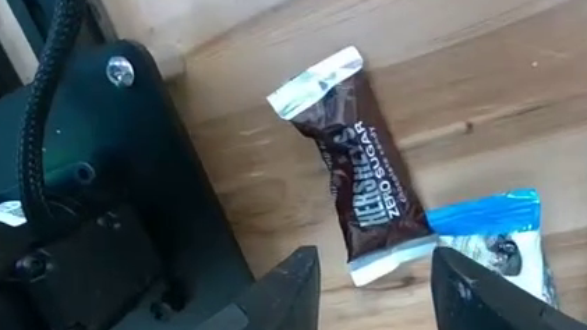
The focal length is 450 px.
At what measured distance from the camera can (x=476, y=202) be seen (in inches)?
5.27

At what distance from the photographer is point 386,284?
0.17 meters

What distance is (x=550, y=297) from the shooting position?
0.440ft

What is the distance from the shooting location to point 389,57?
0.14 metres

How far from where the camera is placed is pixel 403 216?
14.5 centimetres

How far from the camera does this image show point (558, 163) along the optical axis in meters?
0.13

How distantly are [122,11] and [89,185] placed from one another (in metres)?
0.06

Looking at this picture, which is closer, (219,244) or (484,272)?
(484,272)

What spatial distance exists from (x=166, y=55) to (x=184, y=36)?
1.1 cm

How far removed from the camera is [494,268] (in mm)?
132

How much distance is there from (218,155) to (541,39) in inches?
4.57

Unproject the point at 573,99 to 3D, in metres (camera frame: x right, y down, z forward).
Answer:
(0.081, -0.019, 0.123)

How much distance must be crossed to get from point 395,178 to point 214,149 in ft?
0.23

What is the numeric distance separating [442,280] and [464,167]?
6.0 centimetres

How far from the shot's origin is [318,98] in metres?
0.14

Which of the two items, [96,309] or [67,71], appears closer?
[96,309]

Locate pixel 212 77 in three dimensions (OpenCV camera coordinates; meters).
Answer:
(-0.028, -0.031, 0.167)

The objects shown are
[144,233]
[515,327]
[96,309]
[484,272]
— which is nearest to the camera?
[515,327]

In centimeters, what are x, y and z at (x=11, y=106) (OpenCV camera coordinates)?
(-9.9, -2.0, 17.1)

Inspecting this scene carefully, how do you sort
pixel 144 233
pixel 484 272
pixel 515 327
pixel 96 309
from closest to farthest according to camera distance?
pixel 515 327 < pixel 484 272 < pixel 96 309 < pixel 144 233

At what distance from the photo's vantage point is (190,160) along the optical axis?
0.508 feet

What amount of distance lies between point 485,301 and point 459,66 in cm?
8.3

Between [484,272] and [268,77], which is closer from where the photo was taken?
[484,272]
